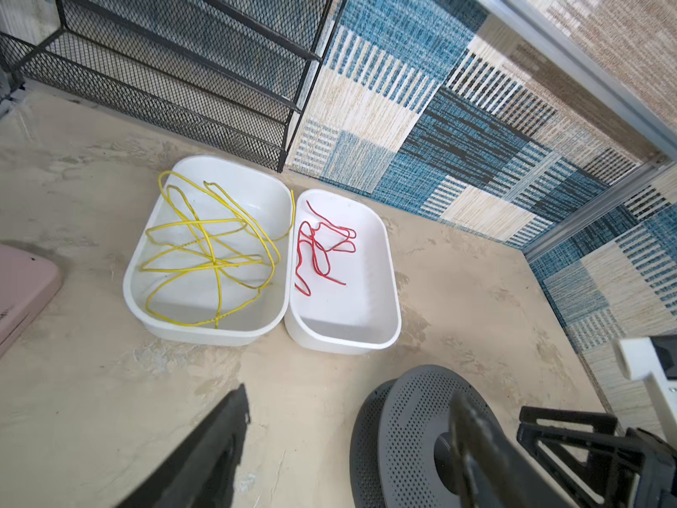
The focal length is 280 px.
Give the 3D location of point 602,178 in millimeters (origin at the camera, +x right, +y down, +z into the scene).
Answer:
(650, -175, 671)

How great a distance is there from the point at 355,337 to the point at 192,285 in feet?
0.763

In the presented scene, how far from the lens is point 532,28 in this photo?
0.388 metres

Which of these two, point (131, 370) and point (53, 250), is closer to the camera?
point (131, 370)

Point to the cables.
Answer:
[208,246]

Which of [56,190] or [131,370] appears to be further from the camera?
[56,190]

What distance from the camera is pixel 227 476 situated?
8.3cm

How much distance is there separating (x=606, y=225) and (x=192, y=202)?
3.114ft

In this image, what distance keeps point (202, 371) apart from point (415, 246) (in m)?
0.457

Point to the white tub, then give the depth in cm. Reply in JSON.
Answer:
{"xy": [203, 337], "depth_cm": 29.8}

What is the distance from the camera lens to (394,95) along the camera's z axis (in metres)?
0.508

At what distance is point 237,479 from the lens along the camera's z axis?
29.1 centimetres

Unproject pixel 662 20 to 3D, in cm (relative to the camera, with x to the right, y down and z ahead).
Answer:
(51.5, -34.4, 42.4)

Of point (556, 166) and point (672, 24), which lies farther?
point (556, 166)

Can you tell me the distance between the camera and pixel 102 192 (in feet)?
1.267

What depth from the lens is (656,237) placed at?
2.020ft

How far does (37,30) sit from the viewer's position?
1.271 feet

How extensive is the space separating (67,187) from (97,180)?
3.2cm

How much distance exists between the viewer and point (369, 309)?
0.463 metres
